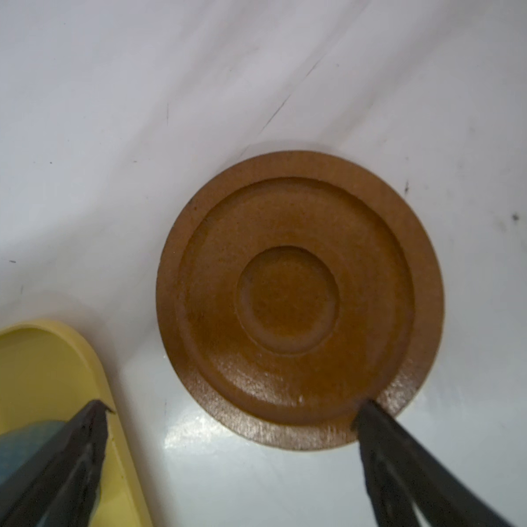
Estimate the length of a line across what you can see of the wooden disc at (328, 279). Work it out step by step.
Physical size ~ 10.8 cm
Edge pixels: (178, 375), (419, 222)
Size in the image = sqrt((419 - 178)**2 + (375 - 222)**2) = 285 px
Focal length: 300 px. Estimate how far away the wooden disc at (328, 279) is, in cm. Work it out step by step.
Depth = focal length * physical size / size in the image = 300 * 10.8 / 285 = 11.4 cm
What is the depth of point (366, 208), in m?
0.108
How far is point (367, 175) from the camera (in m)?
0.106
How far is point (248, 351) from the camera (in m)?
0.121
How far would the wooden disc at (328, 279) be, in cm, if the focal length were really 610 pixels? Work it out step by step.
Depth = focal length * physical size / size in the image = 610 * 10.8 / 285 = 23.1 cm
